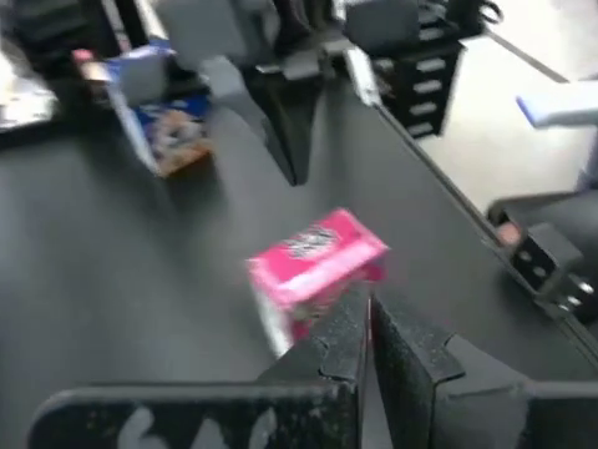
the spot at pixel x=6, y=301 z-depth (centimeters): 37
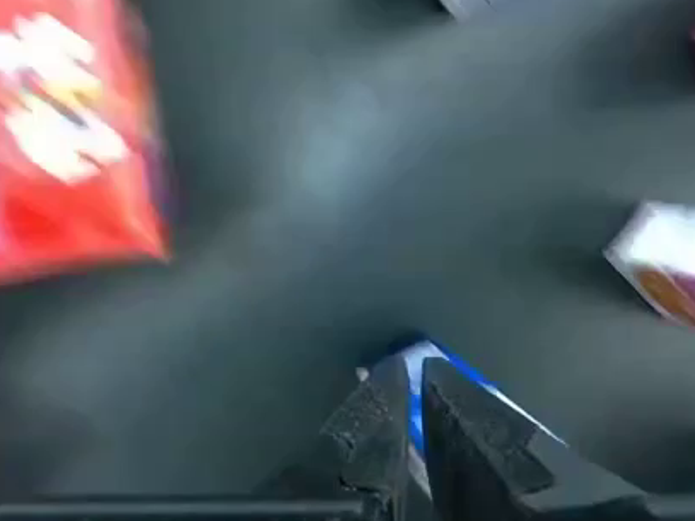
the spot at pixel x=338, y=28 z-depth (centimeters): 25
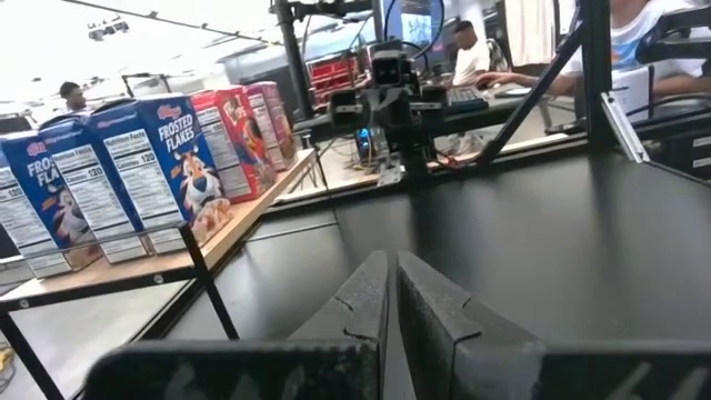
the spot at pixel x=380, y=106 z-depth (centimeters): 52
